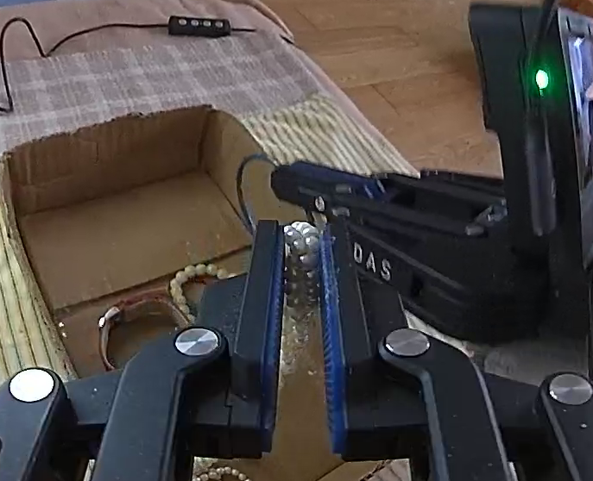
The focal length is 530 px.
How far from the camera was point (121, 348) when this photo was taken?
0.304m

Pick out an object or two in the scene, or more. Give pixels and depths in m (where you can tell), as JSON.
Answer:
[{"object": "pearl necklace", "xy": [302, 249]}, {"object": "cardboard box", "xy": [123, 182], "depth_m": 0.368}]

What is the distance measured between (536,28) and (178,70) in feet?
1.361

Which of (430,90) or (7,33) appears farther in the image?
(430,90)

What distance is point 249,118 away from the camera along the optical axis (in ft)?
1.518

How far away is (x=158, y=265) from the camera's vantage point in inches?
13.61

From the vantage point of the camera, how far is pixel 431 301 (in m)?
0.159

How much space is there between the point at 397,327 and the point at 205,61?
471mm

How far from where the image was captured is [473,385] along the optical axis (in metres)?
0.072

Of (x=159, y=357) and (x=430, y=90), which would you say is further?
(x=430, y=90)

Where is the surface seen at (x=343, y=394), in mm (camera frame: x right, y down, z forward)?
(7, 23, 76)

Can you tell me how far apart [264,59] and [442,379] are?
1.664 ft

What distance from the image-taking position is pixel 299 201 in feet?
0.806

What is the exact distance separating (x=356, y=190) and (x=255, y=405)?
0.163m

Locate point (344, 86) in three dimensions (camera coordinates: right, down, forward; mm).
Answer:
(108, -340, 1142)

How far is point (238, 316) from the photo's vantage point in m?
0.089

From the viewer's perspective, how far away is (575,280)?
0.453ft

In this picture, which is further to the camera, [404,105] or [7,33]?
[404,105]
